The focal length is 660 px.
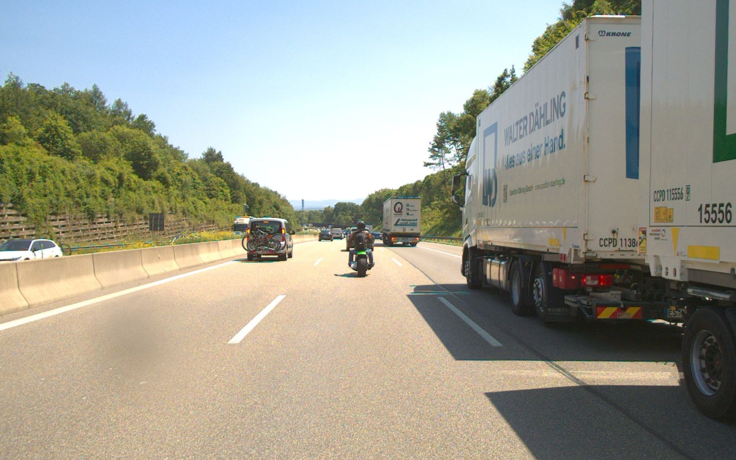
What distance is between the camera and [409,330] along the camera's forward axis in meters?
9.72

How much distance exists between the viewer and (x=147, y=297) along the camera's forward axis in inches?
554

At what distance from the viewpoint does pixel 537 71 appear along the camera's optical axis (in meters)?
10.5

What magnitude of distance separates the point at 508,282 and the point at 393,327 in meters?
3.28

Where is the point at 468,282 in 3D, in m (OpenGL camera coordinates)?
(2.80, -1.41, -18.49)

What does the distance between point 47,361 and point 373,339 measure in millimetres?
3969

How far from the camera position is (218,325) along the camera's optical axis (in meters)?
10.3

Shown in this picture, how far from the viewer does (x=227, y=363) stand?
24.3 ft

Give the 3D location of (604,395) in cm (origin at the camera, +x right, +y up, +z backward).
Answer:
(218, -146, -612)

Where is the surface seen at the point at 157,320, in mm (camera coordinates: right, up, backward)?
(-3391, -1389, -10703)

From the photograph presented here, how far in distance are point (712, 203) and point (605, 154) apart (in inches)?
93.1

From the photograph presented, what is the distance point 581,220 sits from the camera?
8.46 meters

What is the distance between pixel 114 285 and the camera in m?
16.1

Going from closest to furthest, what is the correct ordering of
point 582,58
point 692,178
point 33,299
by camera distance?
point 692,178, point 582,58, point 33,299

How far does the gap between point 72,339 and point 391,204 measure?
45845 mm

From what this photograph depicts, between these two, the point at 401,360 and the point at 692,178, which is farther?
the point at 401,360

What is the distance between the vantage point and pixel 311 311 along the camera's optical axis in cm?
1189

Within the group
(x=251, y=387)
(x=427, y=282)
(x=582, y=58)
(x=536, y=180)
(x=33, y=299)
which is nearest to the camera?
(x=251, y=387)

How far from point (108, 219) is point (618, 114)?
78.7 meters

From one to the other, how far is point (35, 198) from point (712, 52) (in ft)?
216

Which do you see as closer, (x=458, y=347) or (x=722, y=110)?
(x=722, y=110)

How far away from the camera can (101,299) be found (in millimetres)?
13667

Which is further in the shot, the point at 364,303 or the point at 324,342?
the point at 364,303
